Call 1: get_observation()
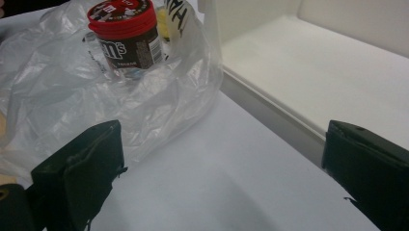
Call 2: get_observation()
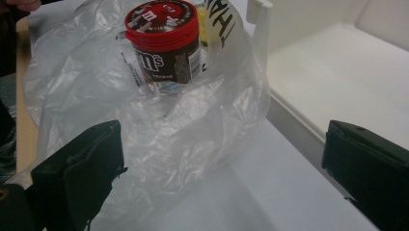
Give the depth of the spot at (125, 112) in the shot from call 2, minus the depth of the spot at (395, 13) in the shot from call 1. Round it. -8 centimeters
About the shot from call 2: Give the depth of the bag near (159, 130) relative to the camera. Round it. ~16 centimeters
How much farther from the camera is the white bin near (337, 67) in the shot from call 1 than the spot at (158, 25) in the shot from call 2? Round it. 7 centimeters
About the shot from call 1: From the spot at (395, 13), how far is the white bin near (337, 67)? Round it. ~9 centimeters
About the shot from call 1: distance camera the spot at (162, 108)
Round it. ~16 centimeters
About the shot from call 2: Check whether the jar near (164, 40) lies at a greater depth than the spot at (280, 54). No
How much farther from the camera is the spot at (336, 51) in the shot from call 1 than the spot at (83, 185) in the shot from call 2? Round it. 20 centimeters
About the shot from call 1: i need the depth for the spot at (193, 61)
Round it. ~18 centimeters
